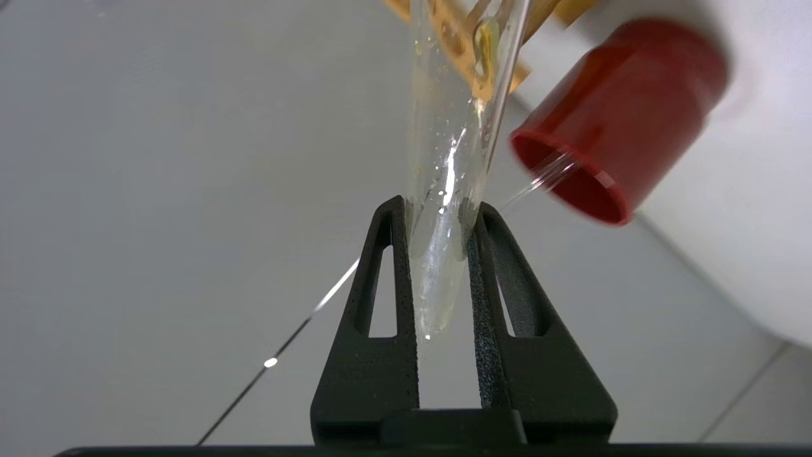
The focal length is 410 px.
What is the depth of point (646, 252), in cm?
43.5
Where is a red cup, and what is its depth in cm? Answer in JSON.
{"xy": [618, 120], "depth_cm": 19.8}
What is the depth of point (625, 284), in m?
0.437
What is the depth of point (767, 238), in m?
0.305
